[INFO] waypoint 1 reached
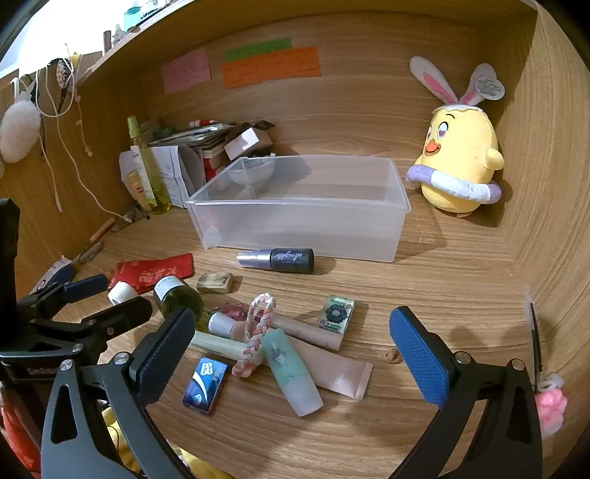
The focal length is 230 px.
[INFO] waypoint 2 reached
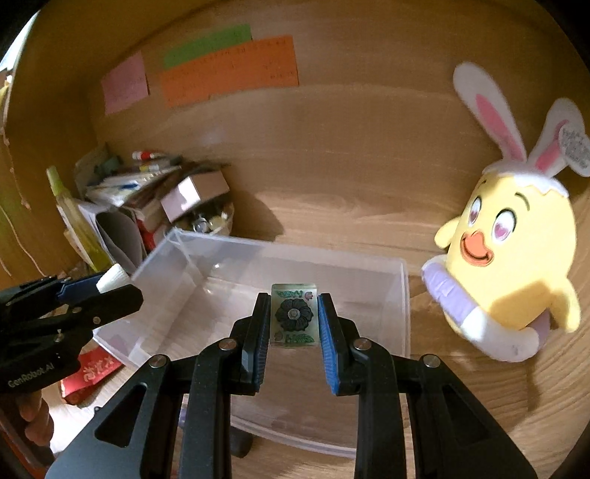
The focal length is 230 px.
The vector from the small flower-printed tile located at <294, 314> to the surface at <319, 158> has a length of 20 centimetres.
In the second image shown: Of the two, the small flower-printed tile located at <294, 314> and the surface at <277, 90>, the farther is the surface at <277, 90>.
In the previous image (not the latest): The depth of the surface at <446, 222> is 30 centimetres.
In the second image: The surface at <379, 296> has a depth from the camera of 23 centimetres.
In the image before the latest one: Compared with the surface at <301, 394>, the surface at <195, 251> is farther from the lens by 18 centimetres.
